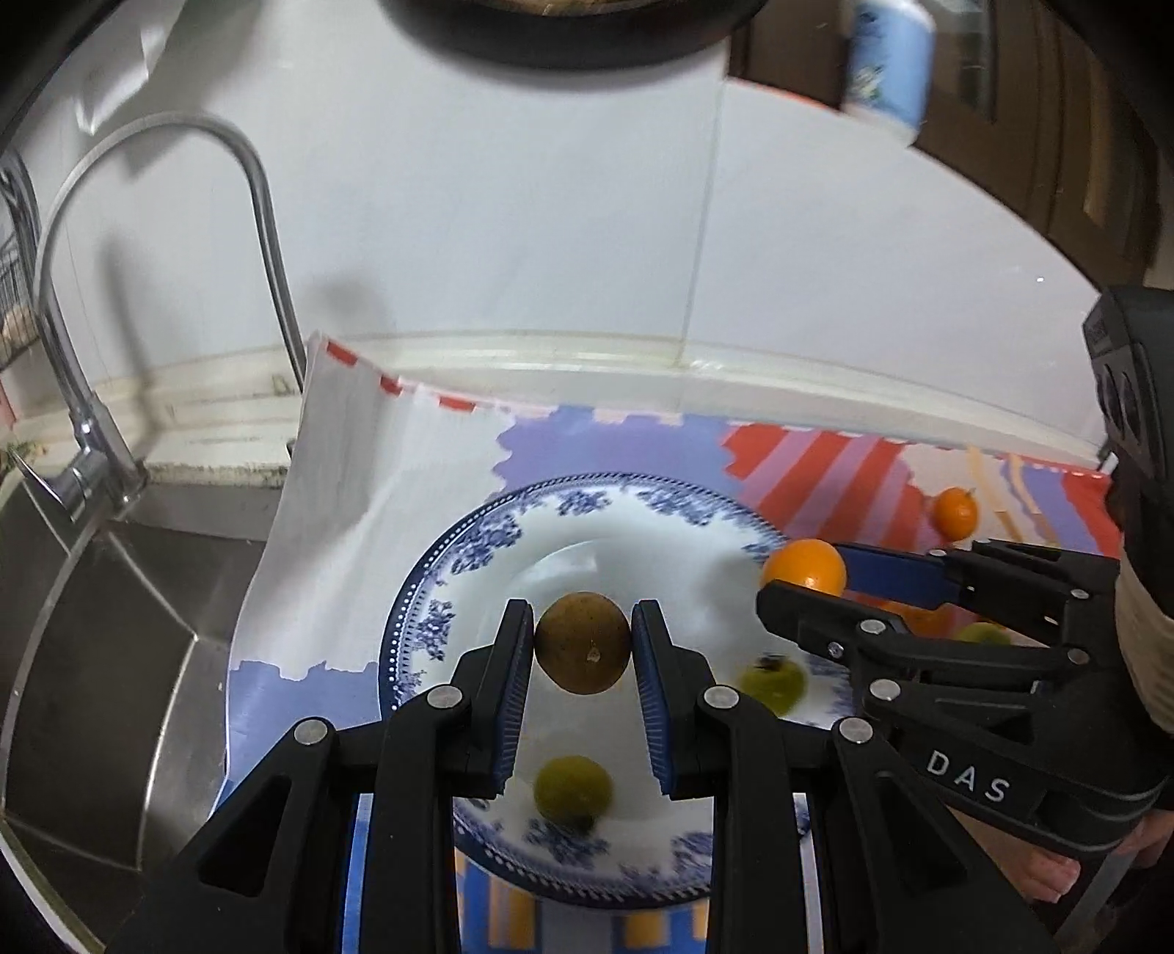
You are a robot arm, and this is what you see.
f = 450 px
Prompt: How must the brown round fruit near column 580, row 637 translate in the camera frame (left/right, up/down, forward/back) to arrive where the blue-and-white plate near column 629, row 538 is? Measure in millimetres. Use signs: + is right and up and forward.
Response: [26, 14, 127]

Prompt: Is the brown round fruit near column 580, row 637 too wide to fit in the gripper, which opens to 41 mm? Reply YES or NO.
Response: NO.

